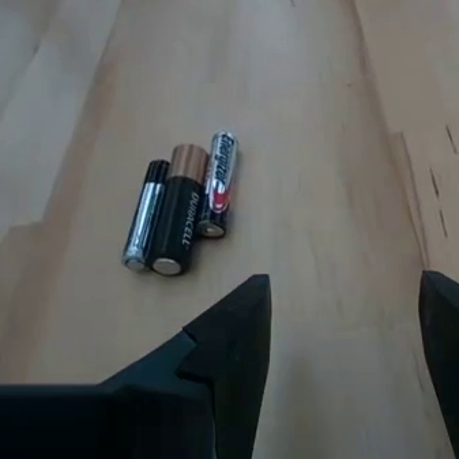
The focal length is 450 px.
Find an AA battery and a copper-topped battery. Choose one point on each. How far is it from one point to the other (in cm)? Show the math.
AA battery: pixel (184, 185), depth ~ 15.2 cm
Copper-topped battery: pixel (190, 158), depth ~ 16.0 cm
Gap in the image plane ~ 1.0 cm
Depth gap = 16.0 - 15.2 = 0.8 cm
Straight-line distance = sqrt(gap in the image plane**2 + depth gap**2) = sqrt(1.0**2 + 0.8**2) = 1.3 cm
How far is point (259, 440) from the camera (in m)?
0.110
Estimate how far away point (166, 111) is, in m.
0.199
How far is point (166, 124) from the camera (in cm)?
19.3
